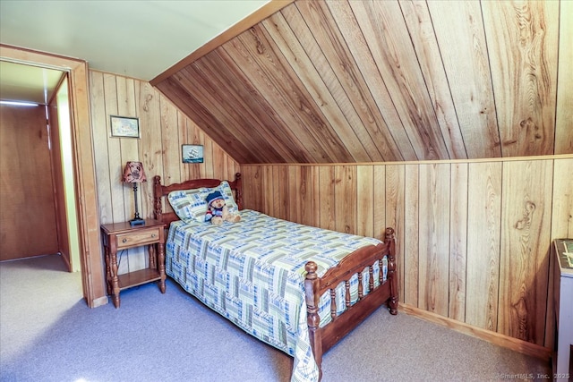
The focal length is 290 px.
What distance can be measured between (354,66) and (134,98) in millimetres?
2409

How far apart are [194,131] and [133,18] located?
1.72 meters

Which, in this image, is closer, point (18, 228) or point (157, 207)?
point (157, 207)

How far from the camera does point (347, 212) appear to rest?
287cm

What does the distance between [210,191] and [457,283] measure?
263cm

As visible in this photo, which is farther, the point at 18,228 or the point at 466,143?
the point at 18,228

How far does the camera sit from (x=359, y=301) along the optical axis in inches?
81.8

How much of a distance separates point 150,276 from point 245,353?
4.86 feet

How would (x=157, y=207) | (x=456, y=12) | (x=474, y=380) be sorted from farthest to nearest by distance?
(x=157, y=207) → (x=474, y=380) → (x=456, y=12)

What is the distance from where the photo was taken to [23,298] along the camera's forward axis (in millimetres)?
2857

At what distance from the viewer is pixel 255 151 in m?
3.51

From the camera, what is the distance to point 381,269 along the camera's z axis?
2344mm

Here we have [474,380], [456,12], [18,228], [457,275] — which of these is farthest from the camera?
[18,228]

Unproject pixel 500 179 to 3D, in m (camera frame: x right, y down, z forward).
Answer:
(1.46, -0.08, 2.00)

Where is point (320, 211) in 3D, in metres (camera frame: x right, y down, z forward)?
(0.37, 0.22, 3.12)

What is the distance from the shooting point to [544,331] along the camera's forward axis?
6.20 feet

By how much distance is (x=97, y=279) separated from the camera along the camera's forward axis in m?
2.69

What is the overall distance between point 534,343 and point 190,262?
2.68 metres

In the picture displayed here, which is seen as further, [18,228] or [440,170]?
[18,228]

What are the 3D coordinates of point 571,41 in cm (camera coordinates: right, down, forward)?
(127, -66, 130)

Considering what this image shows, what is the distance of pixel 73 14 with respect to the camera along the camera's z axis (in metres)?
1.86

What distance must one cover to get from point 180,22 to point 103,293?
2.42 m

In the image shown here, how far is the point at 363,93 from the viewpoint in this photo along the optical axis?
201cm
